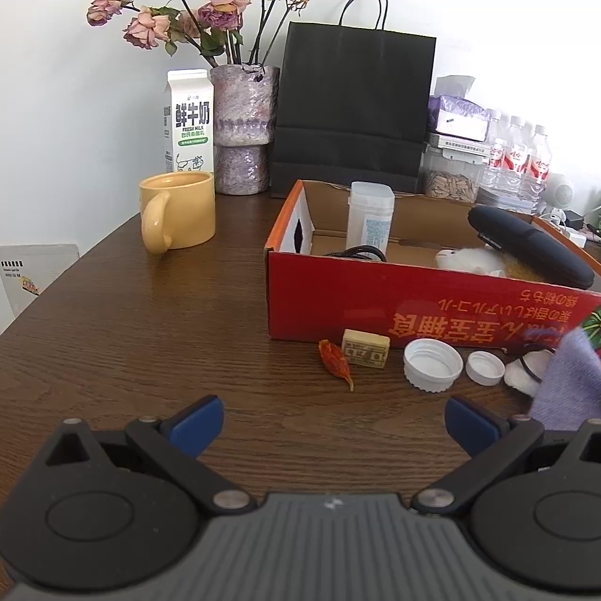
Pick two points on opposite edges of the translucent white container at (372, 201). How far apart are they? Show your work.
Physical size ≈ 4.2 cm
Edges: (349, 214), (391, 219)
Size in the image = √((391 − 349)² + (219 − 214)²) = 42 px
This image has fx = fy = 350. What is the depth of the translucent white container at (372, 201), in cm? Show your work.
Depth = focal length × physical size / size in the image = 350 × 4.2 / 42 = 35.0 cm
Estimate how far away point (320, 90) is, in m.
0.502
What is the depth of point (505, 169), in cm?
62.1
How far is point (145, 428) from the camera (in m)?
0.082
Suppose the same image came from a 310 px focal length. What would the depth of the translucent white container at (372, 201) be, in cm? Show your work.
Depth = focal length × physical size / size in the image = 310 × 4.2 / 42 = 31.0 cm
